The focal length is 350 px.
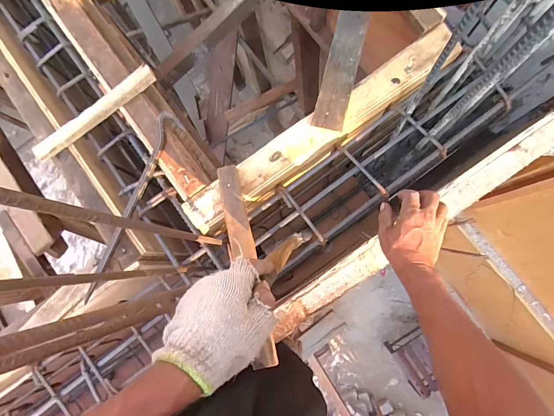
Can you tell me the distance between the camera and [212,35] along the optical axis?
1.112m

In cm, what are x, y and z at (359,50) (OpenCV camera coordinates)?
(15.0, -28.9, 63.2)

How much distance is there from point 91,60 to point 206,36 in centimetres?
50.5

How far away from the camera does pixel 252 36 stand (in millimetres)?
2147

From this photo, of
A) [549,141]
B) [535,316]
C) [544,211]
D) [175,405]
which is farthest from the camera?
[535,316]

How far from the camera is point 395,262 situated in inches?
19.63

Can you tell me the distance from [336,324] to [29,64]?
172.8cm

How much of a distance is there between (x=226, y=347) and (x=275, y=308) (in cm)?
31.9

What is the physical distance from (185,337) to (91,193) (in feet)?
1.642

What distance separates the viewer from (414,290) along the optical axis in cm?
46.6

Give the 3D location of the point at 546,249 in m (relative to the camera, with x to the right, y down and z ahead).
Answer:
(1.162, 0.179, 1.490)

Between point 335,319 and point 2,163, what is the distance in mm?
1641

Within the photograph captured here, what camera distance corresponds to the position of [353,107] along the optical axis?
0.645 metres

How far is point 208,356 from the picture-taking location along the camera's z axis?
11.33 inches

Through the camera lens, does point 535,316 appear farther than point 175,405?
Yes

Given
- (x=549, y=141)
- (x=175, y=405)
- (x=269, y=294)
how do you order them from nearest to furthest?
(x=175, y=405)
(x=269, y=294)
(x=549, y=141)

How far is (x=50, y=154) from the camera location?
2.199ft

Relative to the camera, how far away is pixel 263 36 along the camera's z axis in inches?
87.40

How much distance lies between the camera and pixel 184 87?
207.5cm

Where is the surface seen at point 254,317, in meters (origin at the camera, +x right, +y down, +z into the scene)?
(-0.021, 0.101, 0.319)

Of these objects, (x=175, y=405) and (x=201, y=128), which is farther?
(x=201, y=128)

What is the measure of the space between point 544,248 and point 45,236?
1.928 meters

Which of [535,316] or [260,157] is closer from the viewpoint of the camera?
[260,157]
